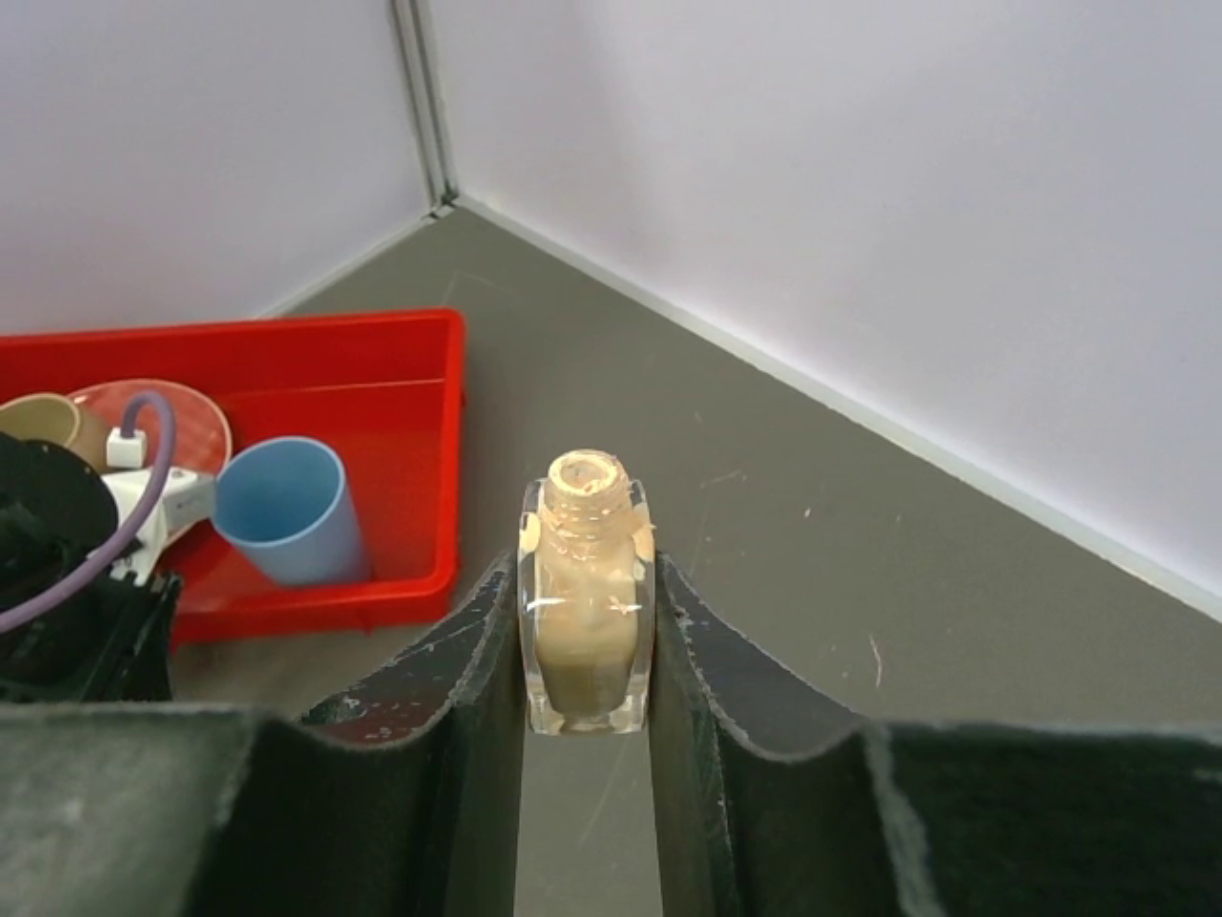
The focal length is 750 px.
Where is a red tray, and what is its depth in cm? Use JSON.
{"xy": [367, 383], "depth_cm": 72.3}
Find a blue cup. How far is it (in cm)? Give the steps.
Pixel: (287, 514)
Endpoints: (264, 441), (302, 585)
Apparent size = √((302 − 264)² + (585 − 441)²) = 149 px
Real size ≈ 10.2 cm
Distance from the camera = focal length × real size / apparent size = 750 × 10.2 / 149 = 51.3 cm
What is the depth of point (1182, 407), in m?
0.54
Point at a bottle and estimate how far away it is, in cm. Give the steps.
Pixel: (587, 533)
Endpoints: (586, 449), (586, 732)
Apparent size = 732 − 449 = 283 px
Real size ≈ 4.6 cm
Distance from the camera = focal length × real size / apparent size = 750 × 4.6 / 283 = 12.2 cm
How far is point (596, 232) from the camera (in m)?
0.83
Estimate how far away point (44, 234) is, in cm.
65.7
